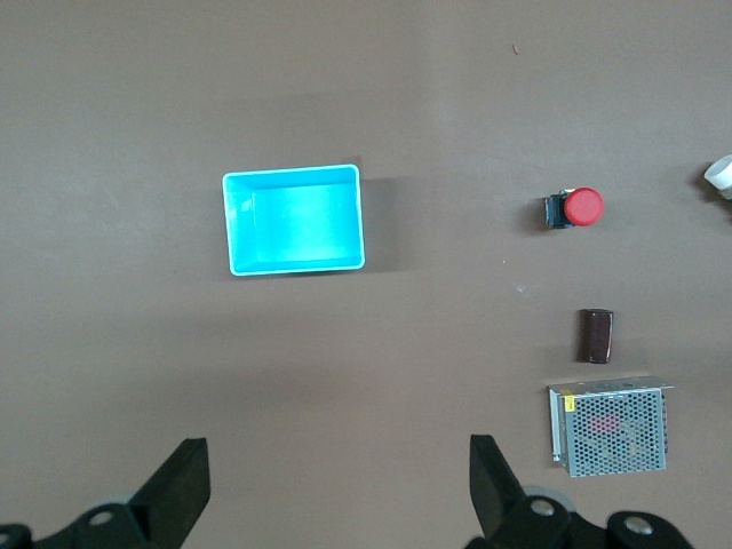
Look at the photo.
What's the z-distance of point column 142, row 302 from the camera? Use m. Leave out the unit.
0.558
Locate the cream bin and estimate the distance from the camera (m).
No cream bin in this image.
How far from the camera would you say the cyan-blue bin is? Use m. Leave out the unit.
0.541
